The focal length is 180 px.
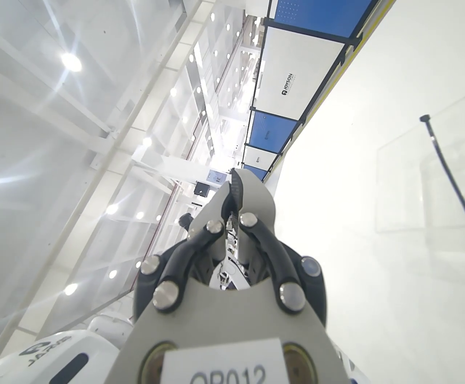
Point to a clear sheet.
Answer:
(400, 189)

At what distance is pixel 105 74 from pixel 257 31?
6.32m

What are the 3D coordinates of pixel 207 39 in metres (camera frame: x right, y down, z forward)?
(-1.171, -5.795, 6.604)

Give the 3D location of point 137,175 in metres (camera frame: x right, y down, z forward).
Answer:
(-3.452, -0.264, 5.719)

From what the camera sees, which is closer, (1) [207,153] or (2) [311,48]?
(2) [311,48]

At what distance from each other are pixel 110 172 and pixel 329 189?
607.0 centimetres

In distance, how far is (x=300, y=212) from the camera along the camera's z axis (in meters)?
0.45

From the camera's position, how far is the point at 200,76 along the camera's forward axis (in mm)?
6919

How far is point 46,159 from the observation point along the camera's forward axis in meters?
3.63

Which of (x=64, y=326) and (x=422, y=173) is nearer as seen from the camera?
(x=422, y=173)

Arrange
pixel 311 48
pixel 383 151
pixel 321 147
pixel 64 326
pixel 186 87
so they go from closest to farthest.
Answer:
pixel 383 151
pixel 321 147
pixel 311 48
pixel 64 326
pixel 186 87

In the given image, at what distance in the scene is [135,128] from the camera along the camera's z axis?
527.3 centimetres

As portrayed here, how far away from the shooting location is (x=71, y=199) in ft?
14.72

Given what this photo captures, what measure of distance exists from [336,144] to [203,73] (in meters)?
8.17

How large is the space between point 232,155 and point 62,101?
5.44 metres

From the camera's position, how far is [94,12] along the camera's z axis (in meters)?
3.33

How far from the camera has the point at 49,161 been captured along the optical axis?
12.137 feet

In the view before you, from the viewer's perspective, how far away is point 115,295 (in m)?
6.12
